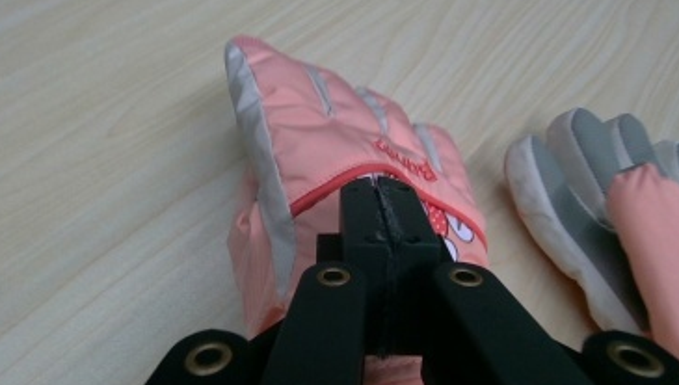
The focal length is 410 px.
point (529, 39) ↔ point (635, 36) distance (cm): 9.2
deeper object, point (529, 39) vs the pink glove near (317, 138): point (529, 39)
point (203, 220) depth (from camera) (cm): 18.5
